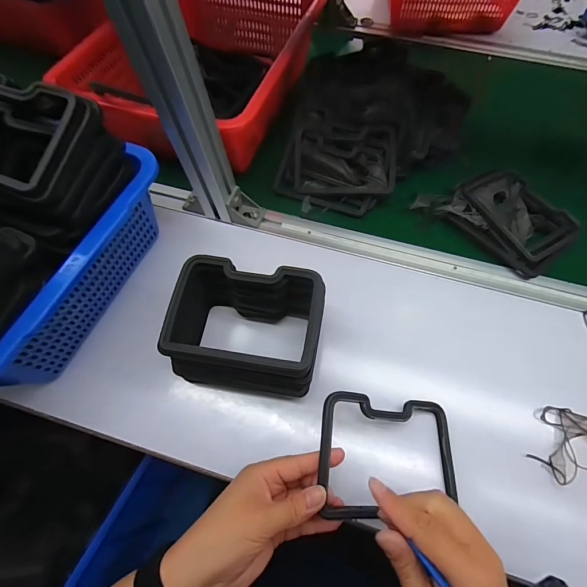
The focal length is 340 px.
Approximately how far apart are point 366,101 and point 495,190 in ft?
0.766

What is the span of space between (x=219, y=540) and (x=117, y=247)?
0.317 m

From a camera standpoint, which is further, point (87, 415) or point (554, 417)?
point (87, 415)

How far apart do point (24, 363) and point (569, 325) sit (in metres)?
0.605

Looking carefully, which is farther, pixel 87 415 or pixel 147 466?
pixel 147 466

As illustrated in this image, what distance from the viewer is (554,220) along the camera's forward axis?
44.5cm

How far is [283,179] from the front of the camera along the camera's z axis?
1.695 ft

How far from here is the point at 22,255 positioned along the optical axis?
1.079ft

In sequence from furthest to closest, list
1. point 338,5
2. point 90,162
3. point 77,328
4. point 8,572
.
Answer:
point 8,572 > point 338,5 > point 77,328 > point 90,162

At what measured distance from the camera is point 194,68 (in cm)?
34.2

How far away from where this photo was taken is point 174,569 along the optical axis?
0.845ft

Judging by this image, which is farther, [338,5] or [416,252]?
[338,5]

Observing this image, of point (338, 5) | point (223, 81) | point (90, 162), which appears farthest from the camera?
point (338, 5)

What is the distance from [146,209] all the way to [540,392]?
0.534m

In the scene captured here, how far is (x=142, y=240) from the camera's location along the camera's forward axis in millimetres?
457

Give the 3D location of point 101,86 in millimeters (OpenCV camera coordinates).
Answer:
(-246, -268, 468)

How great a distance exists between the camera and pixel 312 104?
0.525 meters

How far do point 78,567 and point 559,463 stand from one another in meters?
0.806

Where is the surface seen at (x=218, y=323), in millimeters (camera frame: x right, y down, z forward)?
(-109, 44, 519)

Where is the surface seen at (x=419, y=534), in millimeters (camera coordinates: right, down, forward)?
(88, 166, 225)

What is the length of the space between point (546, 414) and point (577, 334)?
0.376ft

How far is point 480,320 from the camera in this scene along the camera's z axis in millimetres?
428

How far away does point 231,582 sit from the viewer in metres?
0.258
